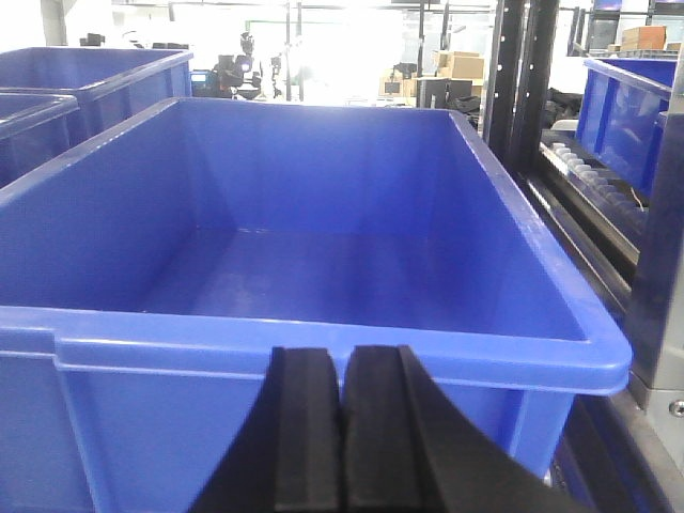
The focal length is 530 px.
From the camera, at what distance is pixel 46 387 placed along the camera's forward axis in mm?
246

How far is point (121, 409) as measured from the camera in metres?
0.249

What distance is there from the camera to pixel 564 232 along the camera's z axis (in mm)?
742

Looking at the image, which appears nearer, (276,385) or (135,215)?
(276,385)

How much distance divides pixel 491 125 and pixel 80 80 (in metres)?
0.801

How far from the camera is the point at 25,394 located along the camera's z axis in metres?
0.249

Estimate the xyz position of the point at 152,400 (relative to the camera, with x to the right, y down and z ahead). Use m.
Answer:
(-0.087, 0.074, 0.246)

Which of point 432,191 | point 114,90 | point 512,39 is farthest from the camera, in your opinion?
point 512,39

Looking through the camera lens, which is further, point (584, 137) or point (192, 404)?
point (584, 137)

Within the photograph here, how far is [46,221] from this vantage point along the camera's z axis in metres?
0.373

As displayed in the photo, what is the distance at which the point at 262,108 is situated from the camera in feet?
2.093

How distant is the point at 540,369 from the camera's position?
0.706 ft

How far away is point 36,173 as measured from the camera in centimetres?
38.0

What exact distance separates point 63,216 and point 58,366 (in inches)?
7.98

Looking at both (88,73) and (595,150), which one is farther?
(88,73)

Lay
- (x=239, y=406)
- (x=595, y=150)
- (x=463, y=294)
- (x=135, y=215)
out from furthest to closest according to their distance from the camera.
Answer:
(x=595, y=150)
(x=135, y=215)
(x=463, y=294)
(x=239, y=406)

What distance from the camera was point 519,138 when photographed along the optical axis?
0.945 meters

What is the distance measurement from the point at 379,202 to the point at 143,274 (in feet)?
0.971

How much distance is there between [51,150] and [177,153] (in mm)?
136

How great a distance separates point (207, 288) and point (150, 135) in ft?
0.552

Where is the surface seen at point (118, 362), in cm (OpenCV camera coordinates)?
(-9.3, 5.2, 22.3)

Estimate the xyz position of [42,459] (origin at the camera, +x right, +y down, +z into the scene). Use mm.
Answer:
(-151, 111, 271)

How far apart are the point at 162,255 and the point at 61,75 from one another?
0.696m
